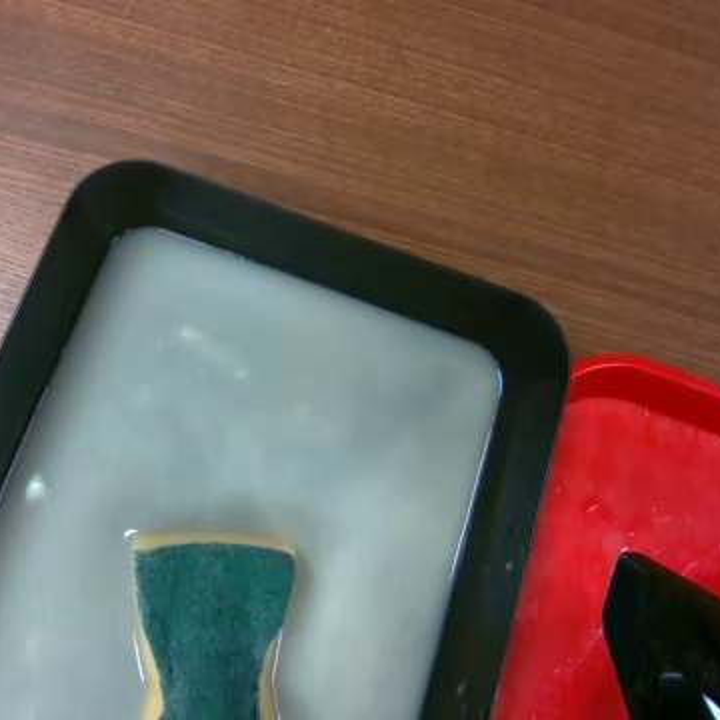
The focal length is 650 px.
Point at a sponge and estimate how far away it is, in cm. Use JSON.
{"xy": [213, 621], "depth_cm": 20.9}
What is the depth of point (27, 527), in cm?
23.7
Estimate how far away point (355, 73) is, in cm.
30.0
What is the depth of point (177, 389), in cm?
25.3
